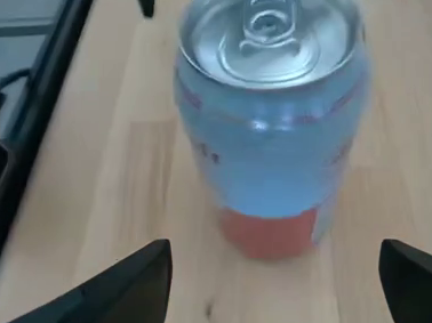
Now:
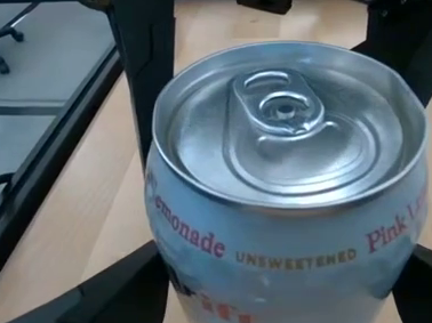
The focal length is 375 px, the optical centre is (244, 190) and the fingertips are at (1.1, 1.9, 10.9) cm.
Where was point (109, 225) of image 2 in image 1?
[120, 105]
